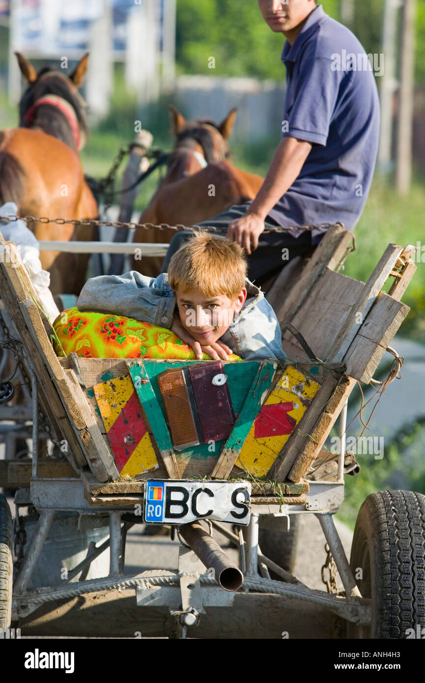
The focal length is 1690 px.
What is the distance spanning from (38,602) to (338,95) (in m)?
3.38

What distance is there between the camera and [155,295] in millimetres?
6684

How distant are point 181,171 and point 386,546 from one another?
31.5 ft

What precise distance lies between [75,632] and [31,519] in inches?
41.5

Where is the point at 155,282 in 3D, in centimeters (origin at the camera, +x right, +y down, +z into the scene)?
(-23, -24, 692)

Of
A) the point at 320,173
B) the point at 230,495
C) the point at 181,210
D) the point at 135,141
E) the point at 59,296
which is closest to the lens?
the point at 230,495

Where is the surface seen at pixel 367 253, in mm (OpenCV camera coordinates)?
(2722, -1542, 29641)

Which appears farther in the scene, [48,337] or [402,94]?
[402,94]

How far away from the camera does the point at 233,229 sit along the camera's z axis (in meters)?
8.07

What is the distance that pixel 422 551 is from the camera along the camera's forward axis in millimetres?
6270

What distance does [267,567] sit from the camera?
7.32 m

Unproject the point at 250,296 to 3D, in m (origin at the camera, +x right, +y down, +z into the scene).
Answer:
(0.17, -0.20, 7.44)

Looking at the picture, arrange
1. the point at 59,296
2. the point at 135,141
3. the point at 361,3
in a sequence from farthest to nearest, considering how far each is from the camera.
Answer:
the point at 361,3
the point at 135,141
the point at 59,296

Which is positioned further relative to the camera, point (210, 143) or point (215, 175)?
point (210, 143)

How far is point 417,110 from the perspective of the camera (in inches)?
2665

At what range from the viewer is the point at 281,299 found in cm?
876

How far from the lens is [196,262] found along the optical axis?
6.20m

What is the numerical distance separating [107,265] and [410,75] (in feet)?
78.4

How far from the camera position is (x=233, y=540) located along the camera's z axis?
27.3 ft

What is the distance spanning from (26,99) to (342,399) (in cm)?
1114

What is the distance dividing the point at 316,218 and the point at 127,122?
220ft

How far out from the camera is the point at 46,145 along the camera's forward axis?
13180 mm

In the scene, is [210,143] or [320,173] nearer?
[320,173]
